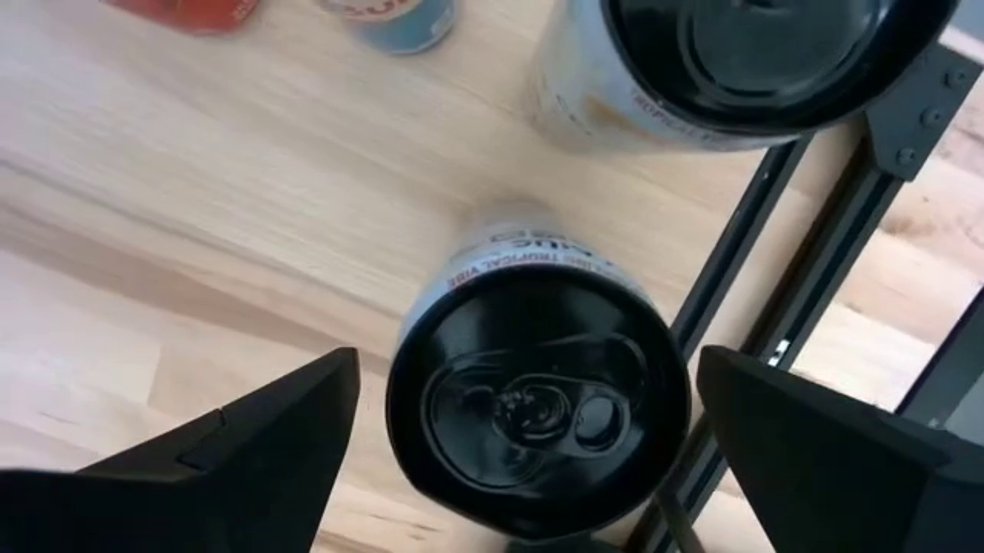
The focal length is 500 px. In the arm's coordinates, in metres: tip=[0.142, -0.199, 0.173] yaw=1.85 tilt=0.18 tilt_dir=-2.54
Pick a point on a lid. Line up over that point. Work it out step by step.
Lid: pixel (538, 394)
Spot straight below the gripper: (537, 362)
Offset right in the image ≈ 0.000 m
Offset up in the image ≈ -0.004 m
Image right, in the arm's axes = (cos(yaw), sin(yaw)) = (cos(1.85), sin(1.85)) = (-0.276, 0.961)
Image up, in the arm's axes = (-sin(yaw), cos(yaw)) = (-0.961, -0.276)
Move = offset right * image right + offset up * image up = 0.000 * (-0.276, 0.961) + (-0.004) * (-0.961, -0.276) = (0.004, 0.001) m
Goal = tip + move = (0.142, -0.199) + (0.004, 0.001) = (0.146, -0.198) m
Distance to move = sqrt(0.004^2 + 0.001^2) = 0.004 m
Lined up before the move (within 0.02 m)? 0.004 < 0.02, so yes
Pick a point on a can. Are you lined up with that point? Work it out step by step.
Can: pixel (402, 25)
Spot straight below the gripper: (537, 362)
Offset right in the image ≈ -0.046 m
Offset up in the image ≈ 0.093 m
Image right, in the arm's axes = (cos(yaw), sin(yaw)) = (cos(1.85), sin(1.85)) = (-0.276, 0.961)
Image up, in the arm's axes = (-sin(yaw), cos(yaw)) = (-0.961, -0.276)
Move = offset right * image right + offset up * image up = -0.046 * (-0.276, 0.961) + 0.093 * (-0.961, -0.276) = (-0.077, -0.070) m
Goal = tip + move = (0.142, -0.199) + (-0.077, -0.070) = (0.065, -0.269) m
Distance to move = sqrt((-0.077)^2 + (-0.070)^2) = 0.104 m
Lined up (within 0.02 m)? 0.104 >= 0.02, so no
